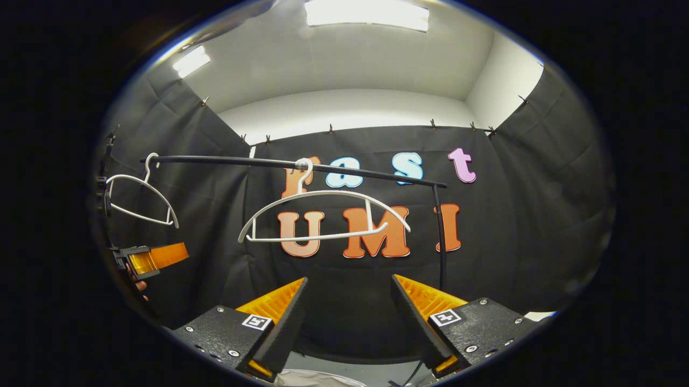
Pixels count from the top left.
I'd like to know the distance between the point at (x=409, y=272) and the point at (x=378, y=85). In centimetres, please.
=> ~260 cm.
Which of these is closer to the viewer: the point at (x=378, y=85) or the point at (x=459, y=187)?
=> The point at (x=459, y=187).
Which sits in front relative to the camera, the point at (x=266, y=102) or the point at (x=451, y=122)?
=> The point at (x=451, y=122).
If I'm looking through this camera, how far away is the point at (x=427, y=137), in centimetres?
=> ~110 cm.
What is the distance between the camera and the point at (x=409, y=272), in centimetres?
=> ~76 cm.
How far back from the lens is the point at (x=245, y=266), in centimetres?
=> ~93 cm.
